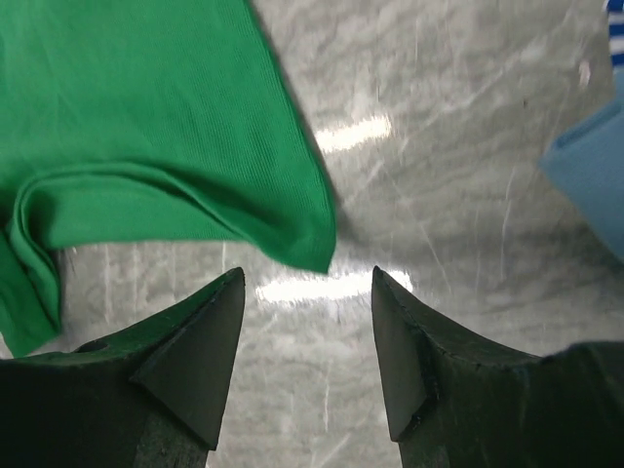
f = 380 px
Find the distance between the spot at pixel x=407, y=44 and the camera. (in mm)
Around 165 millimeters

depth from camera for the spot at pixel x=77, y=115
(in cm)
Around 24.7 centimeters

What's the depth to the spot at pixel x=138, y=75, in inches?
Around 8.8 inches

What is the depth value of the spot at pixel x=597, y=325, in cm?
Around 15.7 centimeters

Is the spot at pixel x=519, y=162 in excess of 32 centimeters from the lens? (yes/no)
No

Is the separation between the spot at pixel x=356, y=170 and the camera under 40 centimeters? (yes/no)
Yes

